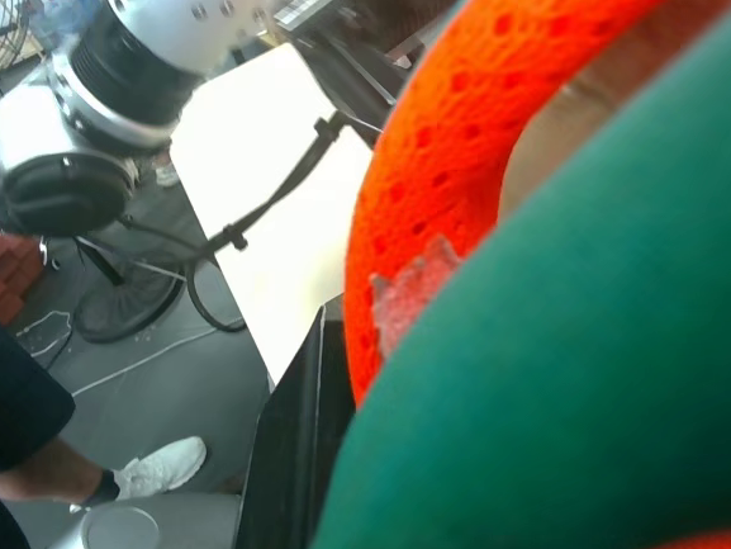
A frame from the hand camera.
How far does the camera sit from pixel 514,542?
around 2.0 in
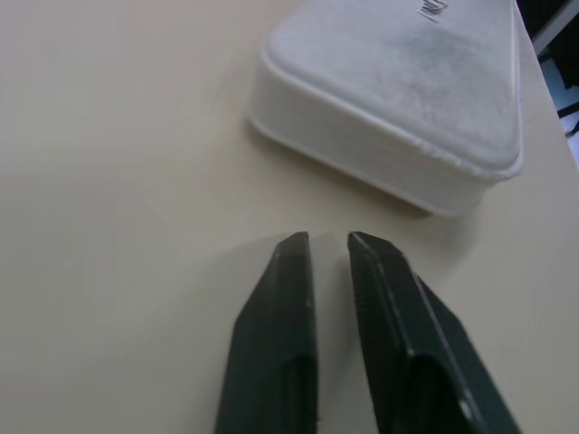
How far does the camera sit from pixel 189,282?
around 3.4 in
